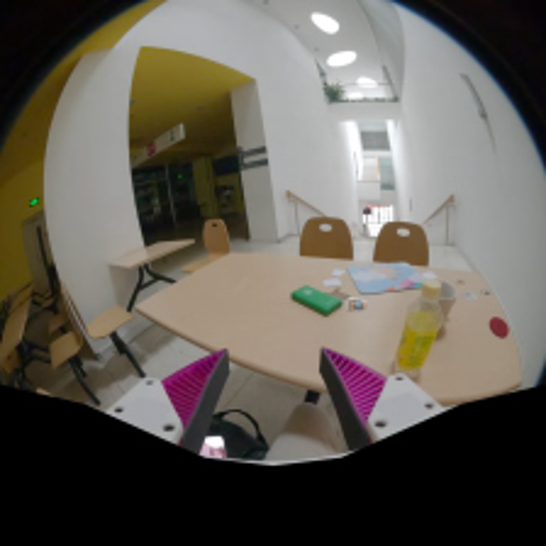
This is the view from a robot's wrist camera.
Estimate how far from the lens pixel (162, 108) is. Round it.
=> About 2.7 m.
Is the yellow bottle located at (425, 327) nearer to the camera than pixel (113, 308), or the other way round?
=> The yellow bottle located at (425, 327), I think.
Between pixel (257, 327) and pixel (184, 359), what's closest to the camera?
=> Pretty sure it's pixel (257, 327).
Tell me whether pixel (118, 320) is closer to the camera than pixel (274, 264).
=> no
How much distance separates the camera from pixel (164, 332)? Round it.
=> Estimated at 1.8 m.
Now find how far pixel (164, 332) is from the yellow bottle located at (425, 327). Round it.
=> I'd say 2.0 m.
